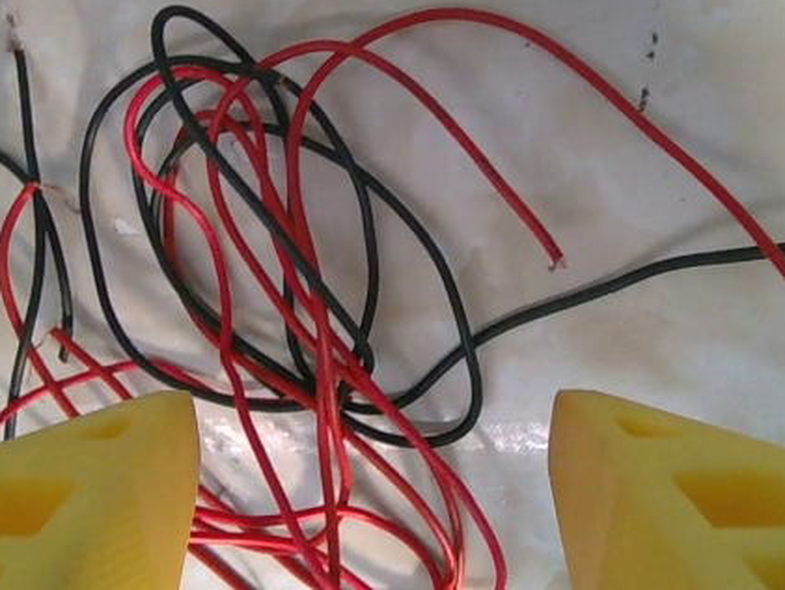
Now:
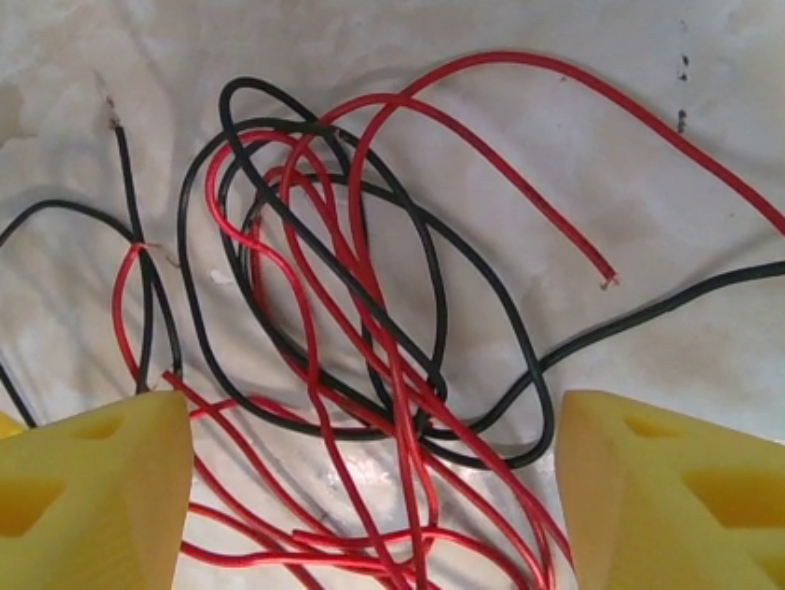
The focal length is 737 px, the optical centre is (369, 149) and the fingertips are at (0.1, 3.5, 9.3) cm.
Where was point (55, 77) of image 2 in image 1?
out of view
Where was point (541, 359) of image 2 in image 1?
[475, 335]
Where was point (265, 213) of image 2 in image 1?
[185, 161]
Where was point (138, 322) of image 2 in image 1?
[26, 272]
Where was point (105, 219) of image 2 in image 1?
out of view
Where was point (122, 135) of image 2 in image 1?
[22, 59]
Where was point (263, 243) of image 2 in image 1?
[181, 193]
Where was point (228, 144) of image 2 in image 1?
[157, 77]
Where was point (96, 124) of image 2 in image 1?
out of view
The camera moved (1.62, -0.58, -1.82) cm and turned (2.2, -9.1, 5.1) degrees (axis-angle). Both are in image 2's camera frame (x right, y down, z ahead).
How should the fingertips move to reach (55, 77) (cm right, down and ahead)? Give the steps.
Same point in image 1: out of view, so can't triangulate
Depth ≈ 29.6 cm
Right of the camera = (x − centre x) × depth / focal length = (55 − 369) × 29.6 / 737 = -12.6 cm
Down from the camera = (y − centre y) × depth / focal length = (77 − 149) × 29.6 / 737 = -2.9 cm
From the fingertips = (right, down, depth) − fingertips = (-12.6, -2.9, 29.6) − (0.1, 3.5, 9.3) = (-12.7, -6.4, 20.3) cm
Would the fingertips close on that exact spot? no
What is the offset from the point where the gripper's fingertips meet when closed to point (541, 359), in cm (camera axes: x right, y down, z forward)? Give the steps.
Same point in image 1: (475, 335)
Lens distortion: small
With the camera's turn undone = (475, 335) rotated by (-2.2, 9.1, -5.1) degrees = (619, 357)
Parallax in x = 619 − 541 = 78 px
Pixels from centre = 619 − 369 = 250 px
Depth = (focal length × move right − pixels from centre × move ahead) / parallax = (737 × 1.62 − 250 × (-1.82)) / 78 = (1193.94 − (-455)) / 78 = 1648.94 / 78 = 21.1 cm
Right of the camera = (x − centre x) × depth / focal length = (541 − 369) × 21.1 / 737 = 4.9 cm
Down from the camera = (y − centre y) × depth / focal length = (359 − 149) × 21.1 / 737 = 6.0 cm
From the fingertips = (right, down, depth) − fingertips = (4.9, 6.0, 21.1) − (0.1, 3.5, 9.3) = (4.8, 2.5, 11.8) cm
Would the fingertips close on that exact spot? no
